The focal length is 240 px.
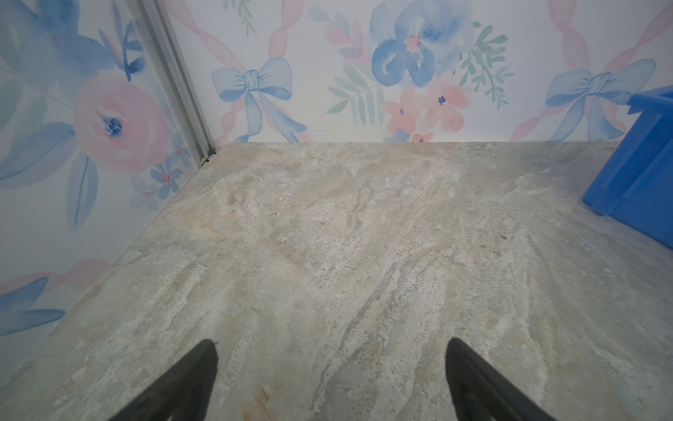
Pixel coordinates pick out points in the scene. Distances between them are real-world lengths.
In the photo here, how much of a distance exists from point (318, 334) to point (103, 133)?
34.0cm

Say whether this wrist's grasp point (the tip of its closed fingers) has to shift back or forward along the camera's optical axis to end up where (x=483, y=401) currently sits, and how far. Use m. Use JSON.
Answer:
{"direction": "back", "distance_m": 0.022}

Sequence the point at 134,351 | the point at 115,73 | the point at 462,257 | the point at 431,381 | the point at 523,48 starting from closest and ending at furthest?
the point at 431,381
the point at 134,351
the point at 462,257
the point at 115,73
the point at 523,48

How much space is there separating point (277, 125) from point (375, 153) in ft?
0.598

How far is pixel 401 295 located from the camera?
0.204m

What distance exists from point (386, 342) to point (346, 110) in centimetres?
34.0

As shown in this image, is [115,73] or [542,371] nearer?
[542,371]

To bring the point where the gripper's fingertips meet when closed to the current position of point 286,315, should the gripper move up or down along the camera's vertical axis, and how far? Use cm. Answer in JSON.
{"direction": "down", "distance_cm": 2.9}

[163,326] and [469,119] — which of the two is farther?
[469,119]

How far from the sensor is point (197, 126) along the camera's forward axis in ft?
1.389

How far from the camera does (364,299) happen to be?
0.662ft

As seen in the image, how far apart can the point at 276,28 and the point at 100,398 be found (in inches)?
16.86

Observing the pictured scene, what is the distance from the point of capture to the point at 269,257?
0.240 m

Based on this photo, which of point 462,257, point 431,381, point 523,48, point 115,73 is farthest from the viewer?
point 523,48

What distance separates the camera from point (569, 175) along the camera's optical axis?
32.0 centimetres

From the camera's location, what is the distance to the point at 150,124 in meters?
0.350

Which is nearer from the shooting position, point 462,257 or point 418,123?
point 462,257

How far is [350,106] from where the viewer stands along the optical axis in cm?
39.9

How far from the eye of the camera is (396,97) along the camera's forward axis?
386 mm

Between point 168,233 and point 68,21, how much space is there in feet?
0.779

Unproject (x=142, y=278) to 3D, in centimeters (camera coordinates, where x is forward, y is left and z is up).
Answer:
(23.1, 18.7, -6.1)

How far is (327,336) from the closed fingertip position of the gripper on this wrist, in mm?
93

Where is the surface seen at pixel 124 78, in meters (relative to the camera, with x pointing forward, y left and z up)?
(0.315, 0.278, 0.168)

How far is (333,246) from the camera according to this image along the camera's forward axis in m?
0.246

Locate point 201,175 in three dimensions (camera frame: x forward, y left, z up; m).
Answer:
(0.373, 0.208, 0.054)

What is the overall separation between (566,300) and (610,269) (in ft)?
0.214

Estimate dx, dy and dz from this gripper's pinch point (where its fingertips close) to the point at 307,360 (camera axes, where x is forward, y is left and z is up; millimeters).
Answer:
(73, 18, -49)
